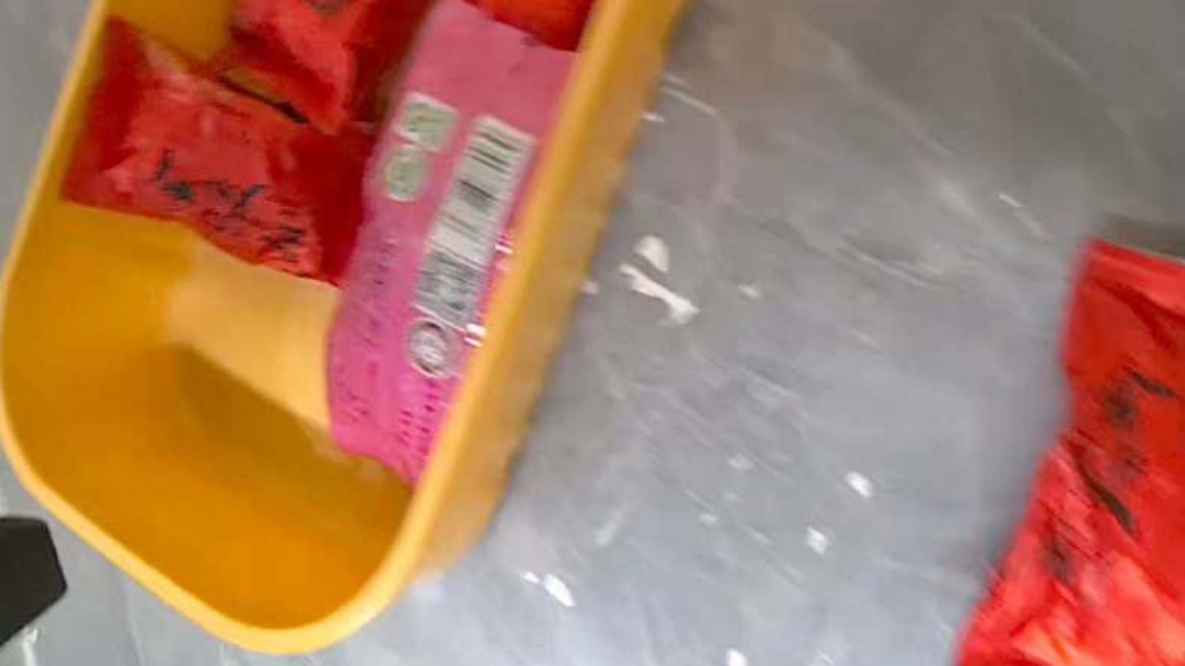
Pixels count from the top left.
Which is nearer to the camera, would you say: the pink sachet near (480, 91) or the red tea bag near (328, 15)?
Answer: the pink sachet
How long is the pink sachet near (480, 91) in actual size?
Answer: about 4.7 inches
